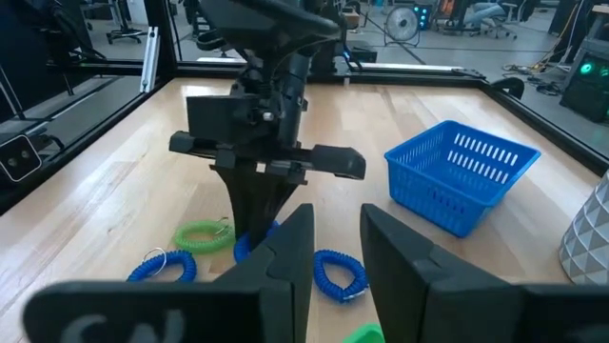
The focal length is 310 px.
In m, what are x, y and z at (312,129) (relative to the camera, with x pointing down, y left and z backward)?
(-0.073, -0.015, -0.526)

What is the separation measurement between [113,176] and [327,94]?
17.76 inches

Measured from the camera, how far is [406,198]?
1.140 ft

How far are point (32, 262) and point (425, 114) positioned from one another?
61.3 cm

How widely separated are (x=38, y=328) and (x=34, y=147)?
465mm

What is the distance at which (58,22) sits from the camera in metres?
0.715

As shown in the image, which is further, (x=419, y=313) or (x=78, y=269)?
(x=78, y=269)

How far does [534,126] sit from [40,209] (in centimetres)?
75.3

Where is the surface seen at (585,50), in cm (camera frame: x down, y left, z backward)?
(-100.4, -234.4, -254.7)

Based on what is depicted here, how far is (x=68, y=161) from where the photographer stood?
422 millimetres

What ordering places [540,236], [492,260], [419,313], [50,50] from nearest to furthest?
[419,313] → [492,260] → [540,236] → [50,50]

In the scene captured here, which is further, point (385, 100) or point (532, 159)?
point (385, 100)

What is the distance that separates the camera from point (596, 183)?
16.25 inches

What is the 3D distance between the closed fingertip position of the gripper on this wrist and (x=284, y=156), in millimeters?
151

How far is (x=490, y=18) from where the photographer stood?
366.1 centimetres

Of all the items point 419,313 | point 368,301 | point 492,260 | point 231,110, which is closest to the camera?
point 419,313

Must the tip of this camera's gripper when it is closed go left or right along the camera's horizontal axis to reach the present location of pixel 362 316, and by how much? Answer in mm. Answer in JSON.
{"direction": "right", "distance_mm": 35}

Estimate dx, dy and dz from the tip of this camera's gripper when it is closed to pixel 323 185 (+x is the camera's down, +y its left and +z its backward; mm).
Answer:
(-2, -14, -280)

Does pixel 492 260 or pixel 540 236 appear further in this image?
pixel 540 236

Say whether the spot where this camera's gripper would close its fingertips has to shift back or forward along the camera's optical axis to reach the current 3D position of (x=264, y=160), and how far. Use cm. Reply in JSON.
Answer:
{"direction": "forward", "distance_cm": 14.7}

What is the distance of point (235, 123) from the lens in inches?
8.63

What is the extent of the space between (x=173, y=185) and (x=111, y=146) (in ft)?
0.533

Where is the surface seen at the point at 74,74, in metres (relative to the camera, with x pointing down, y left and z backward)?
(-0.251, 0.591, -0.790)

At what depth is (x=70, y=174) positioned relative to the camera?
1.291ft

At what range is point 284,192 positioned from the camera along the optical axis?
27.0 centimetres

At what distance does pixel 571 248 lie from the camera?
0.267m

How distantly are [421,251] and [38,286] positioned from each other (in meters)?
0.314
